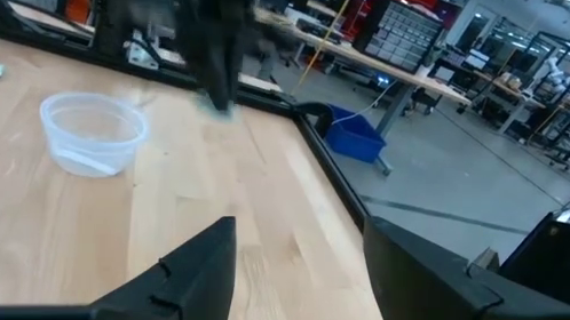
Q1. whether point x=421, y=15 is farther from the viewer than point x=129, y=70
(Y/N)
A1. Y

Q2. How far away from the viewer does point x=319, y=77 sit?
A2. 450.6 centimeters

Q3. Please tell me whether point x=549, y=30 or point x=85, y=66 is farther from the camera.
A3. point x=549, y=30

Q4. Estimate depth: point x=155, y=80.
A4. 64.2 centimeters

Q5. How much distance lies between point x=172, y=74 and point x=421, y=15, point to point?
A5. 240.9 centimeters

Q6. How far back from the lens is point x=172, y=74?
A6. 65.2 centimeters

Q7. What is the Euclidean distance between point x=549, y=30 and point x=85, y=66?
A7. 628.8 centimeters

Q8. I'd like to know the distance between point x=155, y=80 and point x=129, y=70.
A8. 4.5 centimeters

